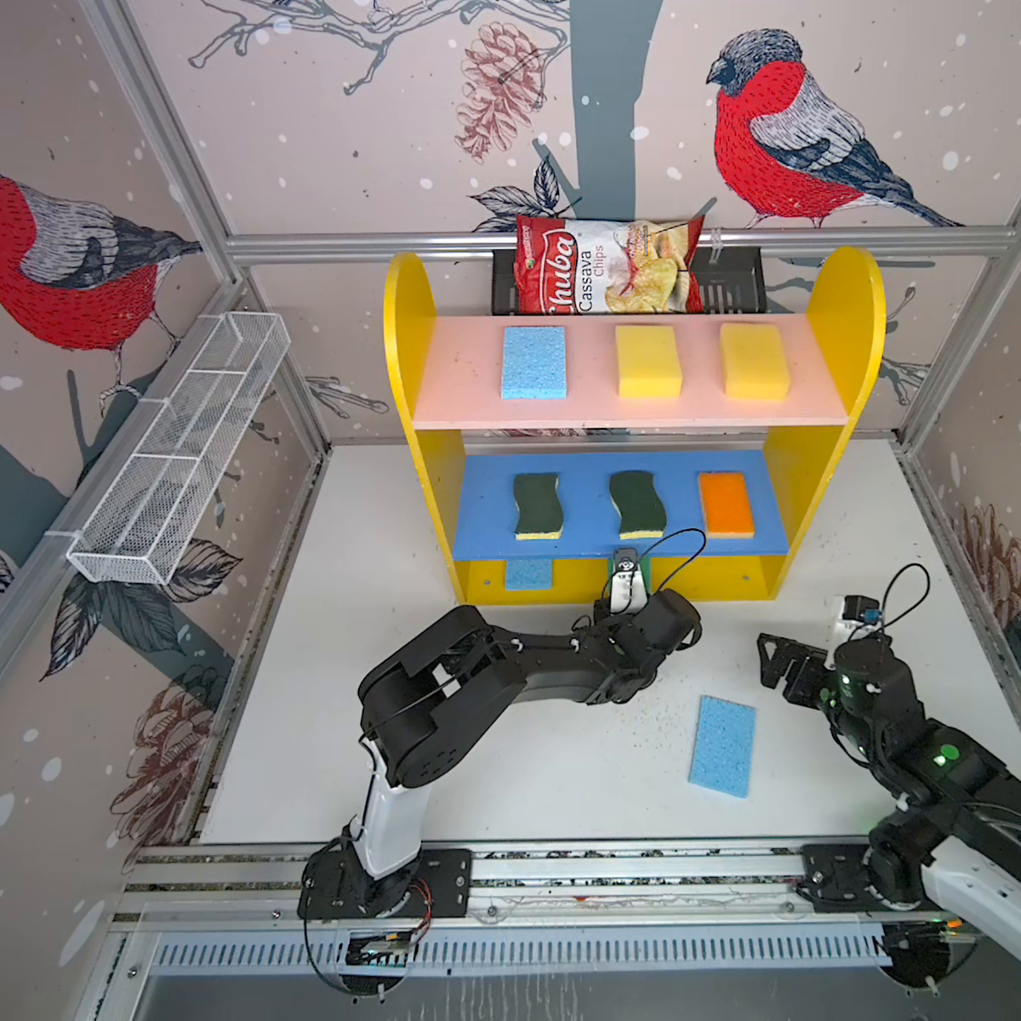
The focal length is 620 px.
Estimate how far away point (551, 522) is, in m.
0.91
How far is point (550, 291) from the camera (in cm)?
89.7
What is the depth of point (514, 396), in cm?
71.1
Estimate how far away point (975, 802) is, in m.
0.54
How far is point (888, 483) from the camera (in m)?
1.17
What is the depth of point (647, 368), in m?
0.70
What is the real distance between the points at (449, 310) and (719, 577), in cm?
62.9
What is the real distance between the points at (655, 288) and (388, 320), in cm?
41.9
